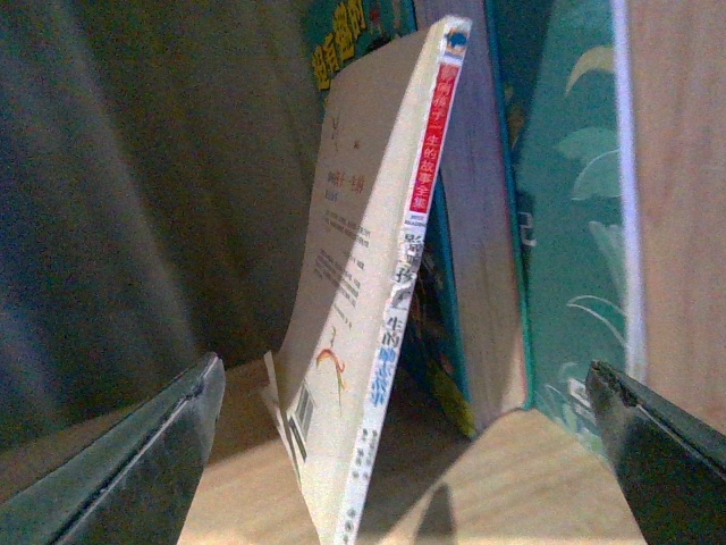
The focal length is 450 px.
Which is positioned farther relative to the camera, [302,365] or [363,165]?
[302,365]

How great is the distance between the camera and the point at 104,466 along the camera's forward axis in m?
0.066

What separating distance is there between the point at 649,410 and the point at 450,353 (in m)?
0.143

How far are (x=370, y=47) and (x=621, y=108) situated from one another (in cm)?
11.8

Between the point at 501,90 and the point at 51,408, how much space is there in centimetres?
49.0

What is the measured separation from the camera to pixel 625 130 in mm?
148

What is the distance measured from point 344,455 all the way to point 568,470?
10.5 cm

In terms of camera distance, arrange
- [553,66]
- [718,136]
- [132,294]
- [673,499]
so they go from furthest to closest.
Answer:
[132,294]
[553,66]
[718,136]
[673,499]

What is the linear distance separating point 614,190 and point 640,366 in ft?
0.230

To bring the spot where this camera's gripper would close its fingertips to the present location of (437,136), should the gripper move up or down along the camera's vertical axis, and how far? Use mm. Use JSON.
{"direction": "up", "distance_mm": 63}

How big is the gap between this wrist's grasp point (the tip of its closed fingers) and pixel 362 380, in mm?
61

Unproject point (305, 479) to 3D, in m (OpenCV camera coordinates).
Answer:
(-0.027, 0.096, 0.215)

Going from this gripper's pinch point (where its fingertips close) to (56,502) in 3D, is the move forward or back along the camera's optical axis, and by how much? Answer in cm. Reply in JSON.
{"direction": "back", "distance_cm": 4.2}

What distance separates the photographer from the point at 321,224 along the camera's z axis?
23.8 centimetres

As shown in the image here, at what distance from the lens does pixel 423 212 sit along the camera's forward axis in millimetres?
140

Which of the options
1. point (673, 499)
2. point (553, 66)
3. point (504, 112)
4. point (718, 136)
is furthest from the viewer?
point (504, 112)

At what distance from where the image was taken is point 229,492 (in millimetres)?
239

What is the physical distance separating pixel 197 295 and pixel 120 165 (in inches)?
5.70

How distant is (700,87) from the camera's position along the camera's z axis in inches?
5.04

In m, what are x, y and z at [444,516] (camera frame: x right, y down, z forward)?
(0.035, 0.102, 0.193)

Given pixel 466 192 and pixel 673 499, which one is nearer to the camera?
pixel 673 499

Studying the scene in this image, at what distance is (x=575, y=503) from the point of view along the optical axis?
0.184 meters

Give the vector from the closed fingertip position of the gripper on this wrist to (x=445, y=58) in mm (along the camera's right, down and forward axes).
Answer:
(15, -84, 26)

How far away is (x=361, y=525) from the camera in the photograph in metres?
0.199

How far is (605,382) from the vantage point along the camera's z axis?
0.095 metres

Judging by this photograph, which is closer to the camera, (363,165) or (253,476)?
(363,165)

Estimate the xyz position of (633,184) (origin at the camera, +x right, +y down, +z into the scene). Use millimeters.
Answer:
(92, -32, 153)
